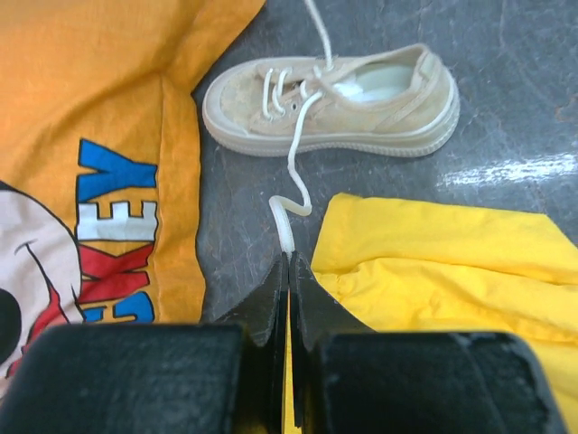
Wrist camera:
**Question:** Find the distance between the point at (159,95) and the camera. No need to be exact.
**Answer:** Maybe 364 mm.

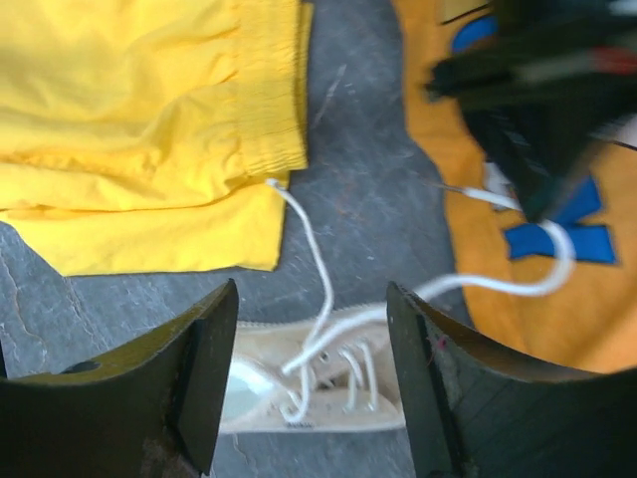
**Question:** Find the distance between the point at (122,128) and the camera. No need to be exact.
**Answer:** Maybe 306 mm.

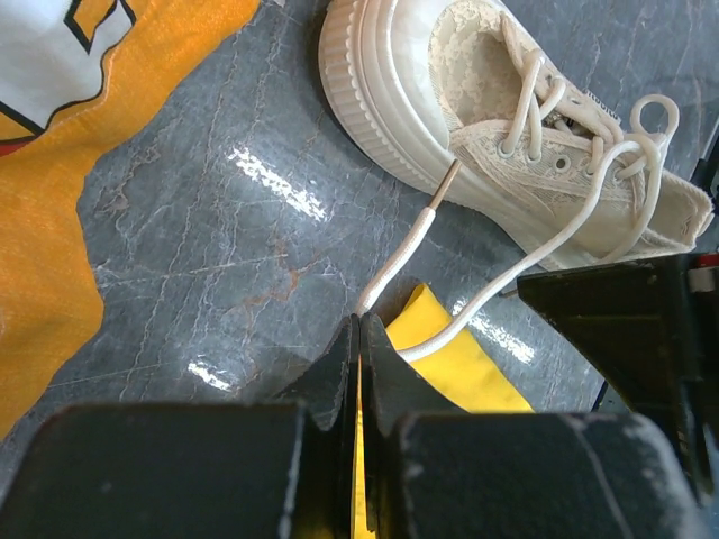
**Question:** Find the distance between the point at (519,373) and the camera. No need to be exact.
**Answer:** Maybe 318 mm.

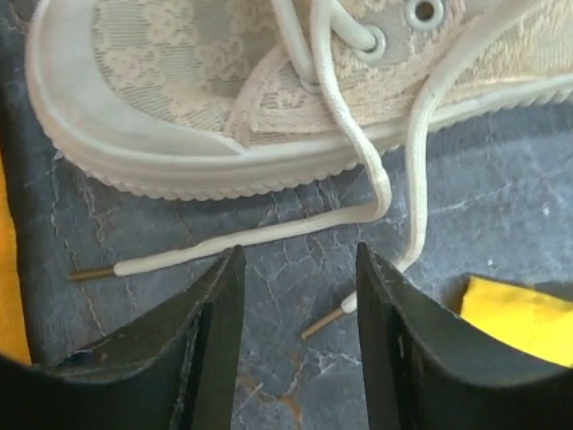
**Question:** Find the distance between the point at (546,411) and the camera. No need to be exact.
**Answer:** Maybe 41 mm.

